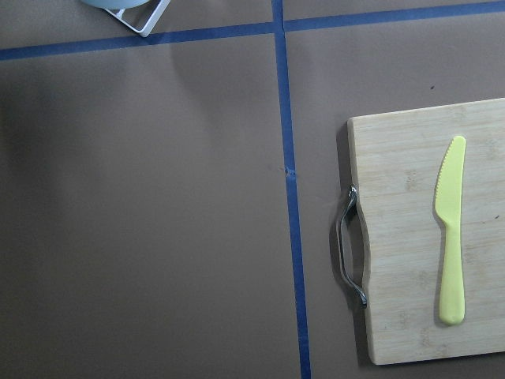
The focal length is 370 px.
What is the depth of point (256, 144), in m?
0.34
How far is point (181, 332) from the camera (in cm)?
35.6
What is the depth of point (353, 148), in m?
0.33
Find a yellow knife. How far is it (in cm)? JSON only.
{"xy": [450, 229], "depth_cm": 33.0}
